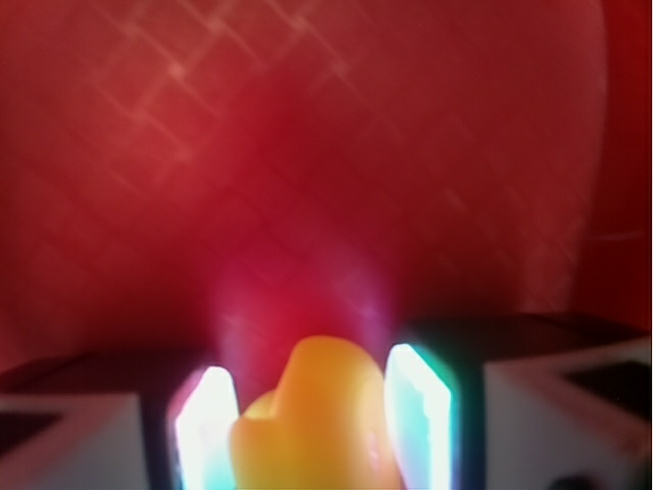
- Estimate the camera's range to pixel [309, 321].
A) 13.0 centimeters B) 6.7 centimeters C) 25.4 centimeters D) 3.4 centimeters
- B)
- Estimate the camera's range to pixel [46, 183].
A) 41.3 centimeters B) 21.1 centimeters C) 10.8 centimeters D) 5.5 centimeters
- D)
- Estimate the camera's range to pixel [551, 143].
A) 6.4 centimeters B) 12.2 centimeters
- A)
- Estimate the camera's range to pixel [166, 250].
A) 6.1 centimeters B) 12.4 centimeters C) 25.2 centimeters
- A)
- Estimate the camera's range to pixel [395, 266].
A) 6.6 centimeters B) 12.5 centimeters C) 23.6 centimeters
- A)
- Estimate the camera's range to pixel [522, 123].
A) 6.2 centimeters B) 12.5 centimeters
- A)
